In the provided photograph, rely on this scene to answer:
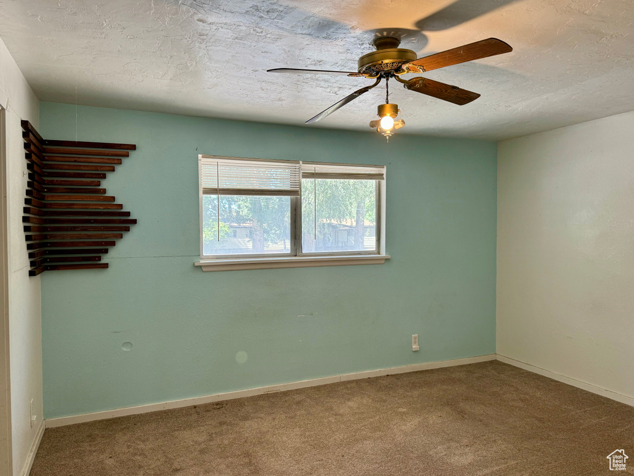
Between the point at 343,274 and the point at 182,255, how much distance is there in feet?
4.63

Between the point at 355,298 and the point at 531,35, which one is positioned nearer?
the point at 531,35

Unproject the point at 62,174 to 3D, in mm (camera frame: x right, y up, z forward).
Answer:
(-1756, 437, 2932)

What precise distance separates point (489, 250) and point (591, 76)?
7.50 feet

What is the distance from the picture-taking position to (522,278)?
4215mm

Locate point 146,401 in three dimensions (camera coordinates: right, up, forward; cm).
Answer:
(-130, -124, 324)

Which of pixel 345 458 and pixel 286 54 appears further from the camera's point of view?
pixel 345 458

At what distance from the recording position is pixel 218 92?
2.73 m

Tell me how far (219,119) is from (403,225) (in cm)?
195

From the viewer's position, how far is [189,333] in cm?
336

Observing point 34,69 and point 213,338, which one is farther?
point 213,338

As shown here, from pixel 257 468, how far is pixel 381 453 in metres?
0.76

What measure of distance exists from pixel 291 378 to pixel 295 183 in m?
1.69

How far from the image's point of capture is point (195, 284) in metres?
3.38

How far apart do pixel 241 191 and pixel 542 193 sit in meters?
2.78

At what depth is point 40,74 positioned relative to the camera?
2.39 meters

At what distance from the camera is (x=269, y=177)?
11.9 feet

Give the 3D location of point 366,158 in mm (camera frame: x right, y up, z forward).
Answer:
(463, 739, 3953)

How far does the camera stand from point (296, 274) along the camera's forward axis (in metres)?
3.70

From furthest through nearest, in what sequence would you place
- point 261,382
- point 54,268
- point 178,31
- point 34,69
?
point 261,382
point 54,268
point 34,69
point 178,31

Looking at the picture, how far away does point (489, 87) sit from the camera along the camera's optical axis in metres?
2.67

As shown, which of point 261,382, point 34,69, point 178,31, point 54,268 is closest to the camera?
point 178,31

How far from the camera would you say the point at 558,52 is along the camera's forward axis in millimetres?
2121
